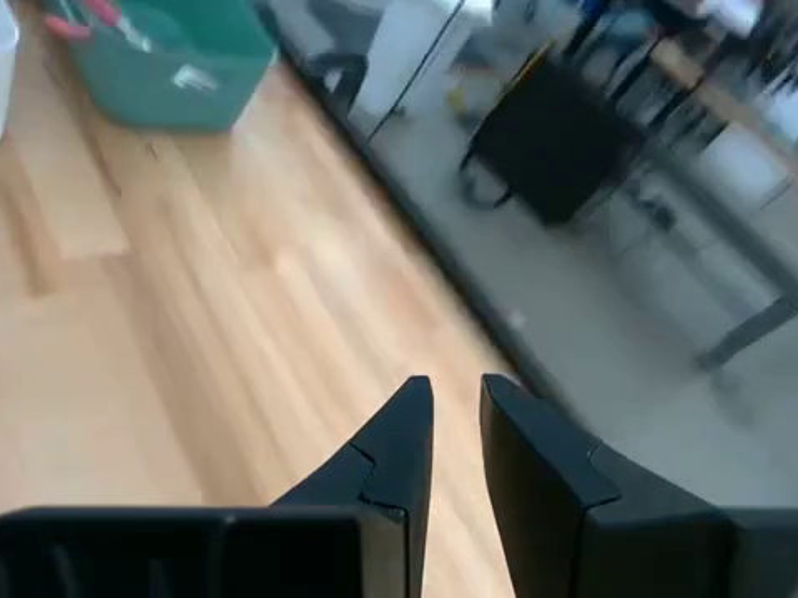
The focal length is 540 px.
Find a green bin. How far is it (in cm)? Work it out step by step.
Location: (178, 85)
Edges: (78, 65), (268, 65)
Size in the image = 268 - 78 = 190 px
Real size ~ 13.9 cm
Distance from the camera = focal length * real size / size in the image = 540 * 13.9 / 190 = 39.5 cm
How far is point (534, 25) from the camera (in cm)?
424.0
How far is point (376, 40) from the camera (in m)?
2.301
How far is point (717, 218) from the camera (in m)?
2.425
